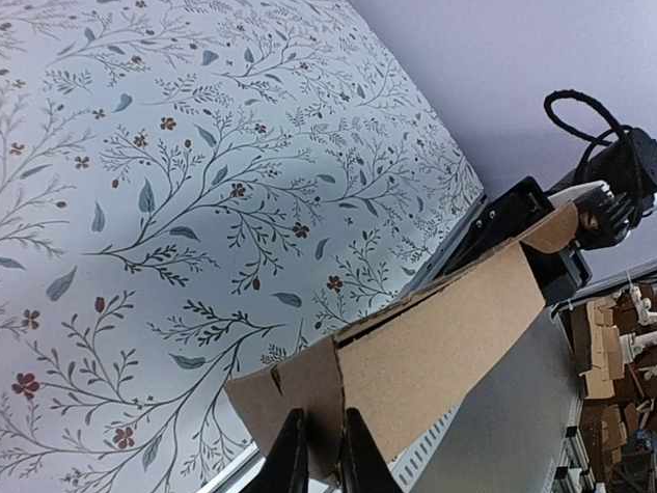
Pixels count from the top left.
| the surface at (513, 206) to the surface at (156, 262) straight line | 280 mm |
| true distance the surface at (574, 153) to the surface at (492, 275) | 584 mm |
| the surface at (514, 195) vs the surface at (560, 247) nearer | the surface at (560, 247) |
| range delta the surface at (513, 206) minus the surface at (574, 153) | -319 mm |
